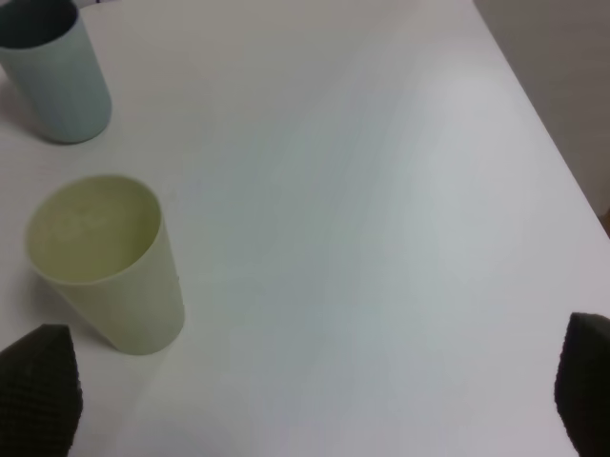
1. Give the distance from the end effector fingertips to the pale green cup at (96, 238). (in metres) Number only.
0.280
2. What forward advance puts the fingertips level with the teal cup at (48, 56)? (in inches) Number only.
13.6
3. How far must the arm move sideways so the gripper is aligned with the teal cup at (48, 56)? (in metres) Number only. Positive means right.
-0.179
